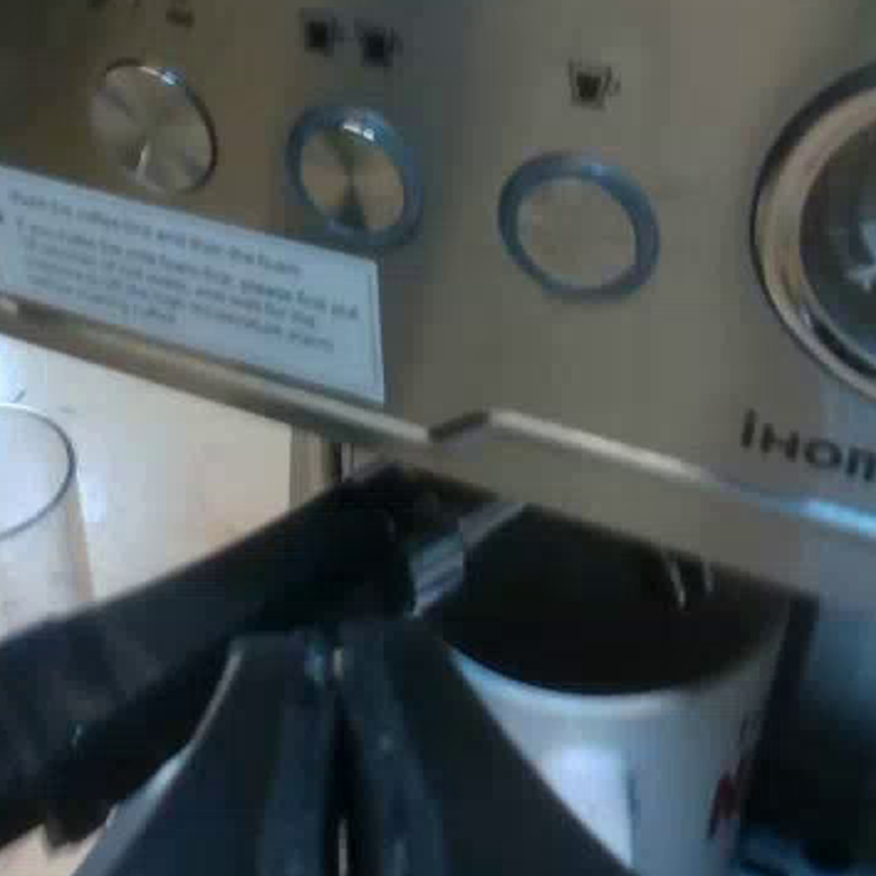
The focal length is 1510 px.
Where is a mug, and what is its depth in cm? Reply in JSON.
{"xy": [627, 679], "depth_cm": 28.3}
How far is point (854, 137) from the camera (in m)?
0.159
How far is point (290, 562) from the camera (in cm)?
24.4
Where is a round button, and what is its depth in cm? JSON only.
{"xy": [147, 115], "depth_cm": 20.3}
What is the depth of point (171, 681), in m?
0.230
